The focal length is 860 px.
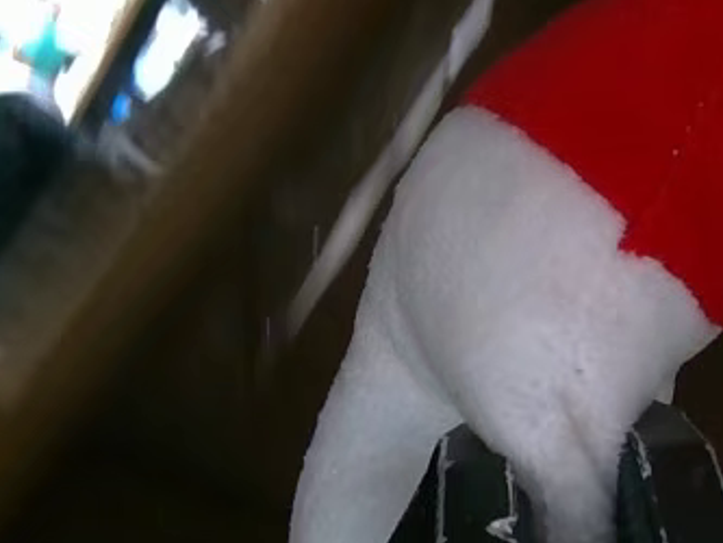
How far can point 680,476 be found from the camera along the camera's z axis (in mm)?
69

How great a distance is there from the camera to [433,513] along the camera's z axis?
71mm

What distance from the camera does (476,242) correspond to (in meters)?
0.080

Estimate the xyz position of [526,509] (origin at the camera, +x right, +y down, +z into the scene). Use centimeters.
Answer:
(1.4, 2.0, 7.0)

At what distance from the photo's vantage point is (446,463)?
7.6 cm

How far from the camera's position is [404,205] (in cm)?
9.5

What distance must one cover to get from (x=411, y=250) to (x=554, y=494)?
0.098 ft

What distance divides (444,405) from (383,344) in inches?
0.50

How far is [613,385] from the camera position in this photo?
73 mm

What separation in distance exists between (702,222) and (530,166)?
17mm

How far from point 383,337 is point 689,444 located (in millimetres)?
37

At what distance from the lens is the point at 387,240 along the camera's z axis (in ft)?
0.327

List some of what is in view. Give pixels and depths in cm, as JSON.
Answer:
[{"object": "white chicken toy", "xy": [500, 357], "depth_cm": 7.5}, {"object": "red comb", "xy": [685, 127], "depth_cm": 7.7}]

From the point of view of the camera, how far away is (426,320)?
0.085 metres

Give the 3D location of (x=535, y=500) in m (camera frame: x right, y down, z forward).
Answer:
(0.015, 0.020, 0.072)
